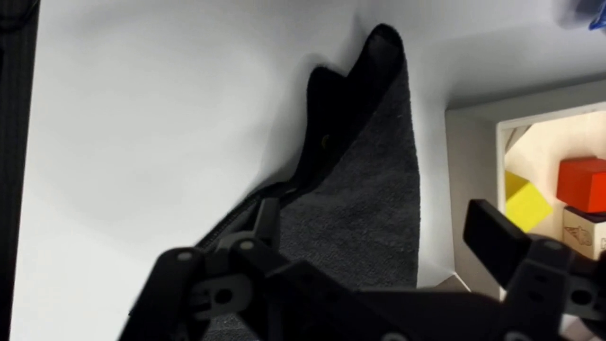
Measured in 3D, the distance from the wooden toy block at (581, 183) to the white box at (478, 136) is 98 millimeters.
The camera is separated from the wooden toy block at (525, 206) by 228 millimeters.
